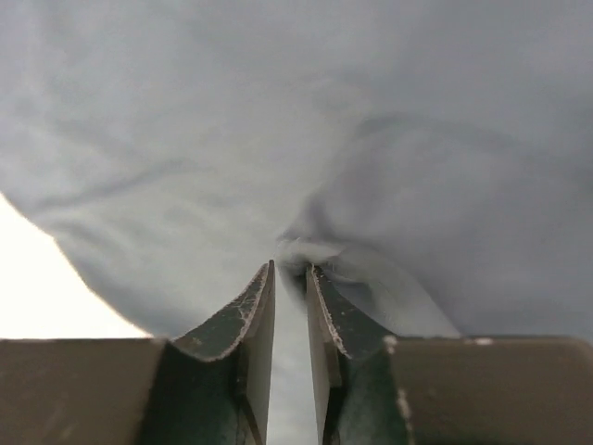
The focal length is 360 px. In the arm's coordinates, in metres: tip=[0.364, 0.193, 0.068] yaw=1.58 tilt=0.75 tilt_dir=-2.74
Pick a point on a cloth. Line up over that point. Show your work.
Cloth: pixel (412, 134)
Spot straight below the gripper: (321, 245)
Error right in the image: about 0.044 m
Error up in the image: about 0.058 m
Image right, in the arm's axes = (cos(yaw), sin(yaw)) = (cos(1.58), sin(1.58)) = (-0.009, 1.000)
Image up, in the arm's axes = (-sin(yaw), cos(yaw)) = (-1.000, -0.009)
Move = error right * image right + error up * image up = 0.044 * (-0.009, 1.000) + 0.058 * (-1.000, -0.009) = (-0.058, 0.043) m
Goal = tip + move = (0.364, 0.193) + (-0.058, 0.043) = (0.306, 0.236) m
Distance to move = sqrt((-0.058)^2 + 0.043^2) = 0.072 m
Lined up to begin with (within 0.02 m)? 0.072 >= 0.02, so no
